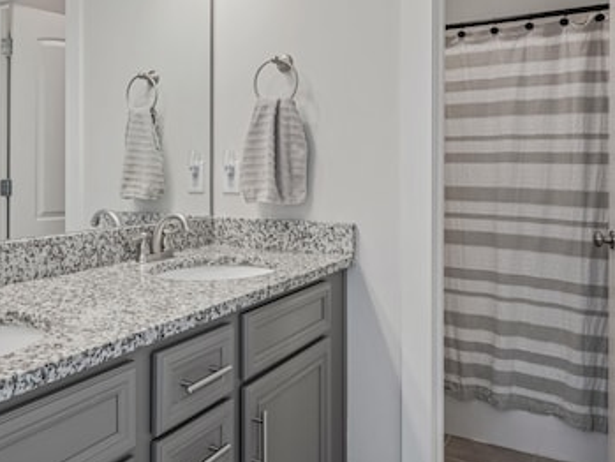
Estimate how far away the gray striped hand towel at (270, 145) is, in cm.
185.3
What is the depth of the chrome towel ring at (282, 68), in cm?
191.7
